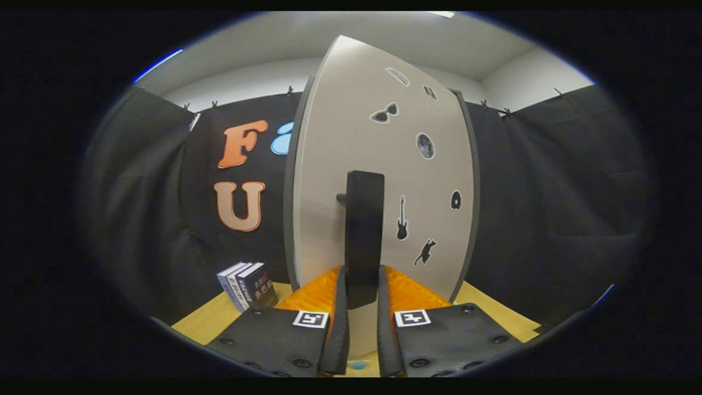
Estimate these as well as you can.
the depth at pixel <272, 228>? 936 mm
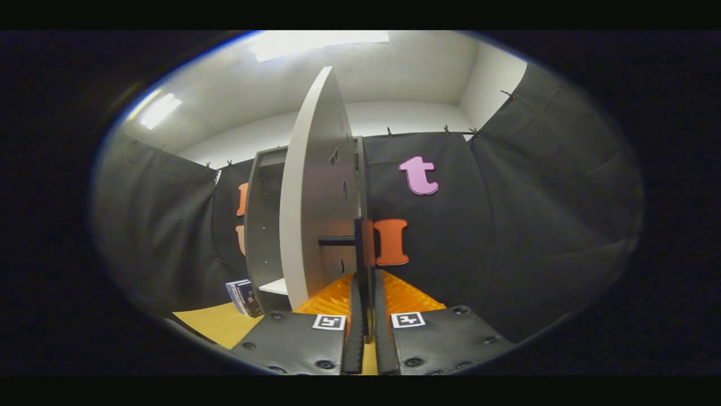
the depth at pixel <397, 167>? 1098 mm
